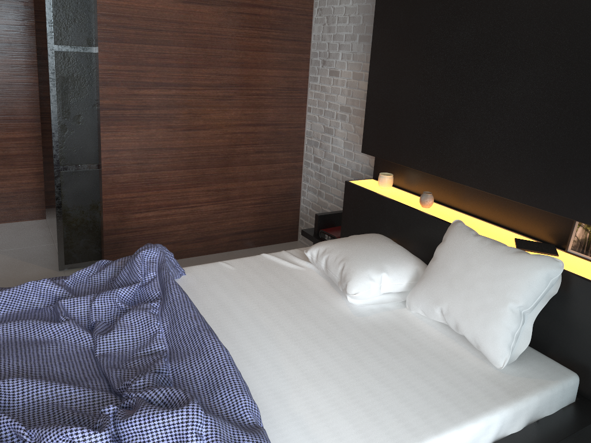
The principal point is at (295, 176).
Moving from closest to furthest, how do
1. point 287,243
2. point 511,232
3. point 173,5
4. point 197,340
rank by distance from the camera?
point 197,340 → point 511,232 → point 173,5 → point 287,243

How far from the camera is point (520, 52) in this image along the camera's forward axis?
2.13 metres

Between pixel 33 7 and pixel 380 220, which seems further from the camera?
pixel 33 7

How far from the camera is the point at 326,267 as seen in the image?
2.44 metres

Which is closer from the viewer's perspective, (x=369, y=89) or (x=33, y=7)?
(x=369, y=89)

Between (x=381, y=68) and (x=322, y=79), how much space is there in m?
0.89

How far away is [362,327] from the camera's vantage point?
81.5 inches

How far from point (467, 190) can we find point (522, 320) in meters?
0.83

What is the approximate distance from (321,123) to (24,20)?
7.88 feet

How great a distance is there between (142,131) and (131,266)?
4.95ft

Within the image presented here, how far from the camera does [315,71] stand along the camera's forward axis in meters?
3.79

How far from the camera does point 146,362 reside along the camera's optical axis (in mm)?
1587

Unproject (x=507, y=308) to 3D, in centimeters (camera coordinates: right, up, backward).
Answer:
(77, -48, -185)

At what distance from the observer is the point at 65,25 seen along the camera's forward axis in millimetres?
3039

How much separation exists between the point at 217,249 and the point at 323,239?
0.90 m

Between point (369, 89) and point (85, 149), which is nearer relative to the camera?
point (369, 89)

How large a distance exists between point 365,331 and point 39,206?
3.30 m

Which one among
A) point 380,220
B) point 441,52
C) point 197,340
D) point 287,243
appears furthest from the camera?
point 287,243

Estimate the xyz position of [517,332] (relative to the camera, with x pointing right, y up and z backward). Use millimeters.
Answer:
(811, -571, -1859)

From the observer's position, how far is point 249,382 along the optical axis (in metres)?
1.68

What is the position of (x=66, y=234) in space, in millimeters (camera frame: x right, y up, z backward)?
(-1493, -382, -3326)

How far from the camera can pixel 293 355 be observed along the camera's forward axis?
185 centimetres

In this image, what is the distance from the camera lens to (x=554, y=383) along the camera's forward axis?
1.78 metres
